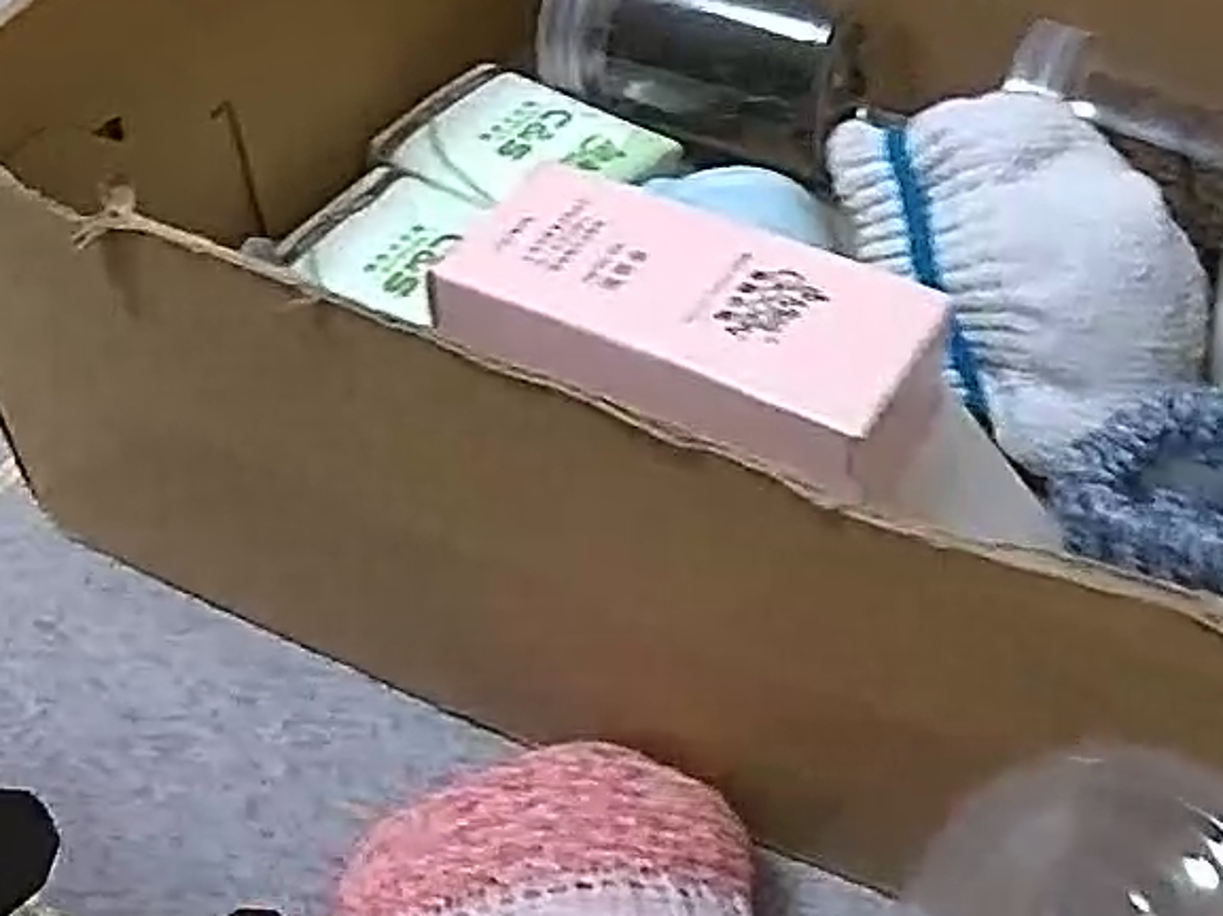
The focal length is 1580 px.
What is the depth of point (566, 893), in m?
0.226
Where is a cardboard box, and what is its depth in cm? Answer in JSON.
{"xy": [499, 539], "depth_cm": 22.0}
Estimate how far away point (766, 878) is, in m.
0.266
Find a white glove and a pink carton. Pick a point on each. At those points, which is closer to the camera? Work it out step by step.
White glove: at (1050, 263), depth ≈ 29.7 cm
Pink carton: at (689, 327), depth ≈ 24.5 cm
Compare the depths: 24.5 < 29.7
Closer to the camera: pink carton
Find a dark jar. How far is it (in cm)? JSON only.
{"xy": [700, 41], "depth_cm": 36.0}
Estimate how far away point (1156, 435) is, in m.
0.244
